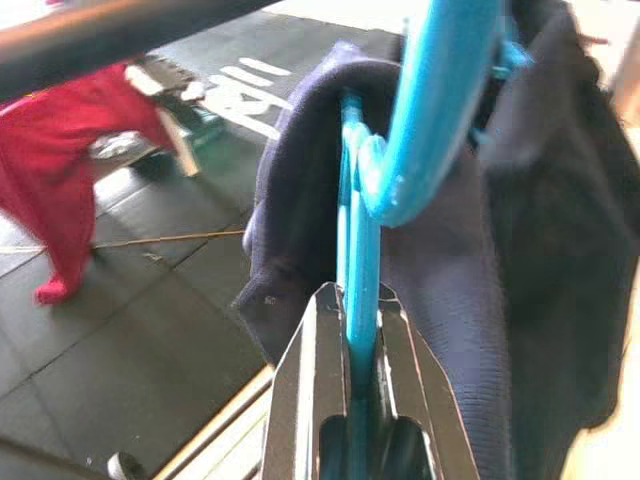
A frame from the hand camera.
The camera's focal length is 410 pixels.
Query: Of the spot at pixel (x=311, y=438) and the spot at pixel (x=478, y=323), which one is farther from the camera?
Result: The spot at pixel (x=478, y=323)
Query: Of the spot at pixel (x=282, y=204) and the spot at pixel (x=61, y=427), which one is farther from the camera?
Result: The spot at pixel (x=61, y=427)
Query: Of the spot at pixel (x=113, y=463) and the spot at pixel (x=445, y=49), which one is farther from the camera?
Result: The spot at pixel (x=113, y=463)
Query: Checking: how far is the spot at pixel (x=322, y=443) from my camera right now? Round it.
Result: About 6 centimeters
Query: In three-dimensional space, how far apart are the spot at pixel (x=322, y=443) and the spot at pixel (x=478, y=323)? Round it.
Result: About 6 centimeters
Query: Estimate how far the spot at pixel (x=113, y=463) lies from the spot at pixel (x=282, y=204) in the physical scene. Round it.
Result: About 93 centimeters
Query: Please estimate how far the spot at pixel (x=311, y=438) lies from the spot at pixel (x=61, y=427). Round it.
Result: About 117 centimeters
